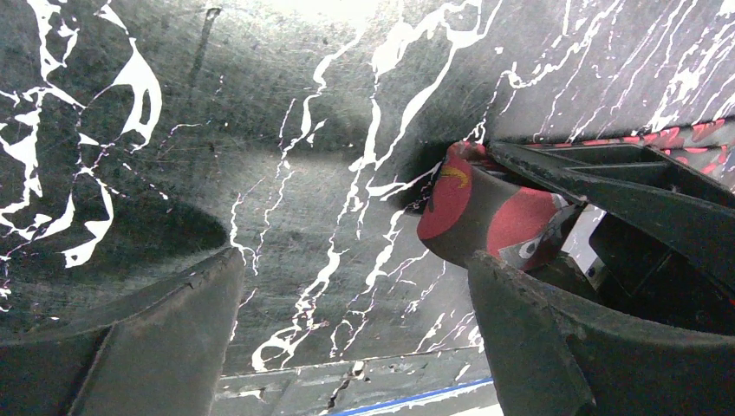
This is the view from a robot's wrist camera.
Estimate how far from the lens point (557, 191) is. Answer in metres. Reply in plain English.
The distance between the lens and point (557, 191) is 0.163 m.
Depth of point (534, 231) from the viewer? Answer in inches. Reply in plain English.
From the viewpoint of this photo, point (534, 231) is 6.6 in away.
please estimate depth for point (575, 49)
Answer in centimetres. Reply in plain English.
From where the picture was taken, point (575, 49) is about 19.3 cm away.
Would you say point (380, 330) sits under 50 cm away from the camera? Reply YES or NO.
YES
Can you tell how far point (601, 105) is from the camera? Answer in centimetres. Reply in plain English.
In camera coordinates, point (601, 105) has a depth of 23.3 cm.
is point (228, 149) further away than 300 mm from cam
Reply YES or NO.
NO
